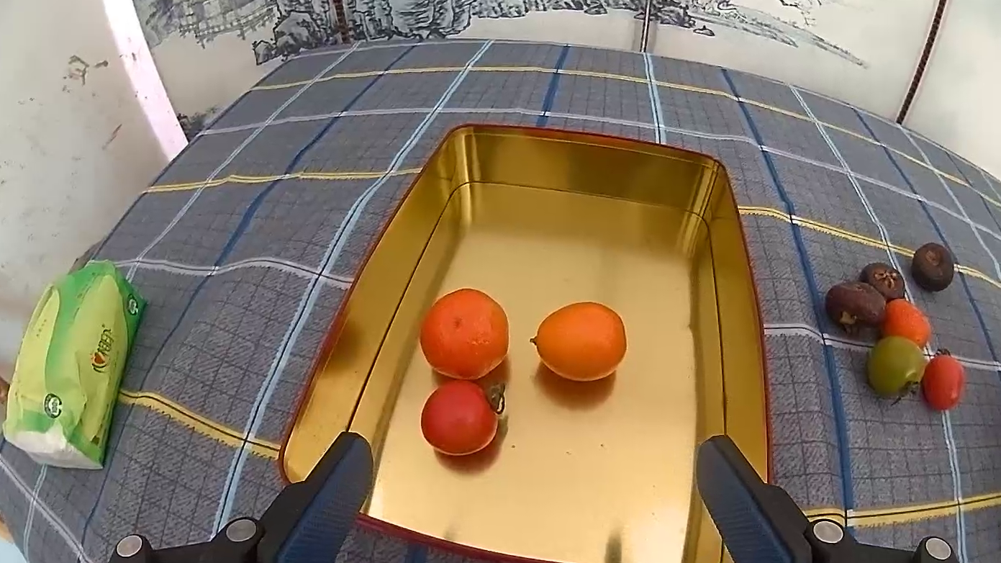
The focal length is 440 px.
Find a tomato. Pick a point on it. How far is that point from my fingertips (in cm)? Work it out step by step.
Where the fingertips would meet: pixel (532, 428), depth: about 13.1 cm
Tomato: pixel (460, 417), depth: about 17.0 cm
Ahead = object depth - fingertip depth = 17.0 - 13.1 = 3.9 cm
Right of the fingertips: about -2.8 cm
Down from the fingertips: about 0.6 cm
Distance = sqrt(ahead^2 + right^2 + down^2) = sqrt(3.9^2 + (-2.8)^2 + 0.6^2) = 4.8 cm
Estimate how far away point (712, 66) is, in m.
0.478
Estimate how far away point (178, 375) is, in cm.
18.7
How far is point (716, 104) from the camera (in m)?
0.401
